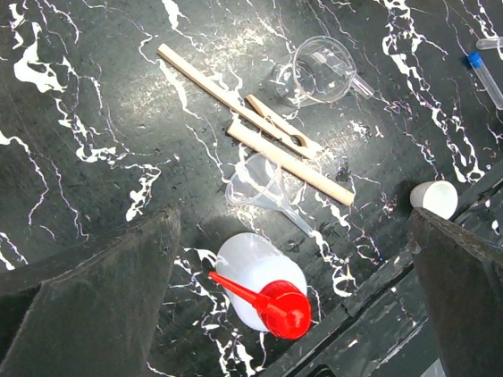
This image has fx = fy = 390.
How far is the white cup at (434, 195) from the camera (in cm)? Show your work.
Real size ≈ 4.9 cm
Endpoints: (414, 188), (457, 204)
Size in pixels = √((457 - 414)² + (204 - 188)²) = 46 px
Distance from the camera = focal length × real size / size in pixels = 390 × 4.9 / 46 = 41.5 cm
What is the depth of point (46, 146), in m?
0.32
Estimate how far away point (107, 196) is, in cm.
34.1
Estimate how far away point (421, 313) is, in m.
0.47
